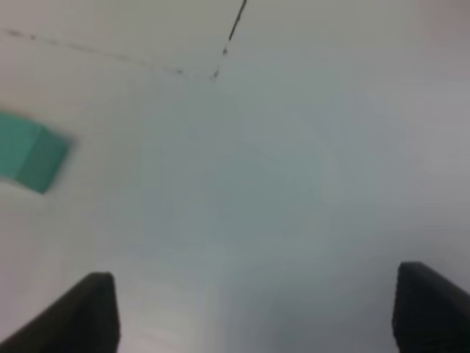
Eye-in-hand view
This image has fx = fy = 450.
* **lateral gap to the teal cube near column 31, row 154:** 5 inches to the left
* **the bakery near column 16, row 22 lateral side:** Not in the image
